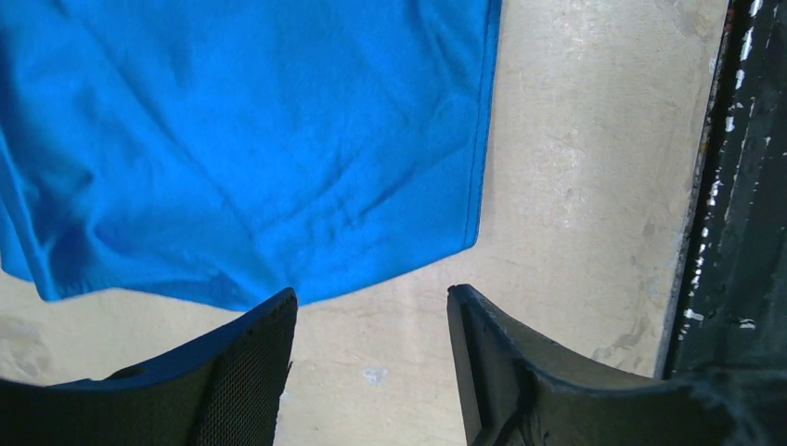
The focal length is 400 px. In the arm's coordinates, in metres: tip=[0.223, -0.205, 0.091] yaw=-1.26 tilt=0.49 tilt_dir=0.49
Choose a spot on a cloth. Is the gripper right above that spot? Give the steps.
Cloth: at (244, 137)
Going straight down, the gripper lands at: (397, 227)
Error right in the image ~ -0.080 m
Error up in the image ~ 0.047 m
Image right, in the arm's axes = (cos(yaw), sin(yaw)) = (cos(-1.26), sin(-1.26)) = (0.306, -0.952)
Image up, in the arm's axes = (-sin(yaw), cos(yaw)) = (0.952, 0.306)
Move = error right * image right + error up * image up = -0.080 * (0.306, -0.952) + 0.047 * (0.952, 0.306) = (0.020, 0.091) m
Target = tip + move = (0.223, -0.205) + (0.020, 0.091) = (0.243, -0.114) m
Distance to move = sqrt(0.020**2 + 0.091**2) = 0.093 m
Lined up (within 0.02 m)? 0.093 >= 0.02, so no
